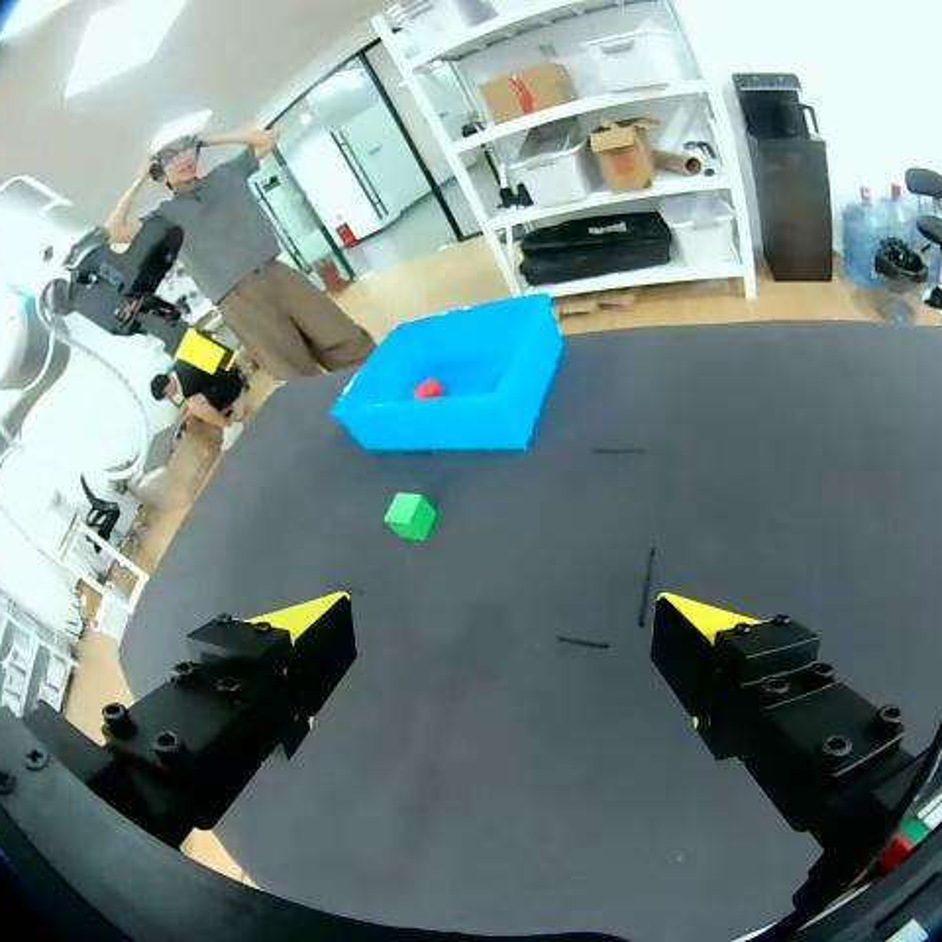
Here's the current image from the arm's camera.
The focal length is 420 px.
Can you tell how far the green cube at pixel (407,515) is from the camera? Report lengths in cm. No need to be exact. 35 centimetres
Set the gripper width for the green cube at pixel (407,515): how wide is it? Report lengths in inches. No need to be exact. 2 inches
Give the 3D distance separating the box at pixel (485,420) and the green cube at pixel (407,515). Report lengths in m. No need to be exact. 0.11 metres
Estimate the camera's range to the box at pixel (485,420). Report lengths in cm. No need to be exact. 37 centimetres
